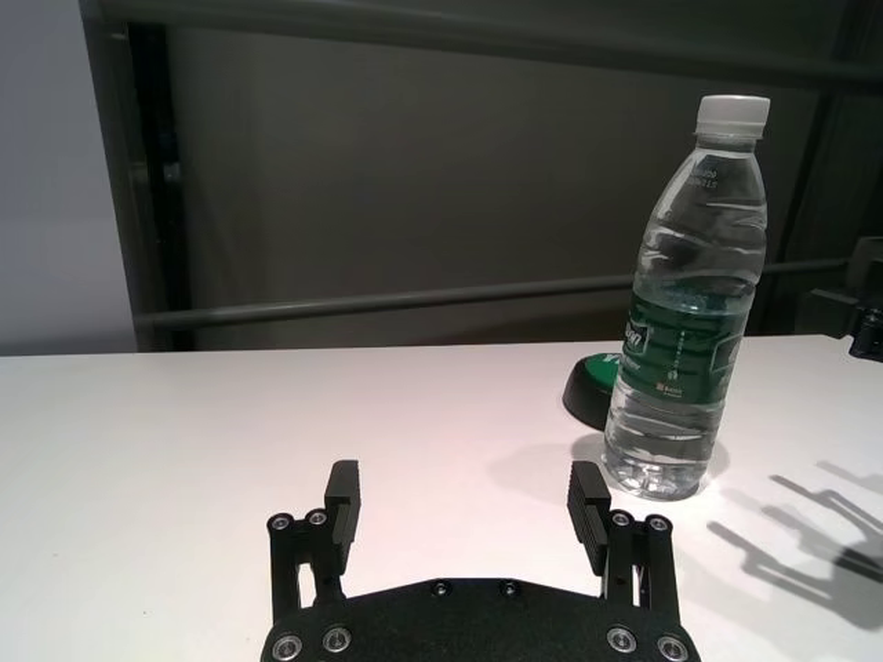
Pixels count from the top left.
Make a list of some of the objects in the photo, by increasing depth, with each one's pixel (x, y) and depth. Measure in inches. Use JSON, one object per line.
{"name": "clear plastic water bottle", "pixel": [701, 253], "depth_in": 10.2}
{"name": "green and black button", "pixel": [587, 396], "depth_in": 15.3}

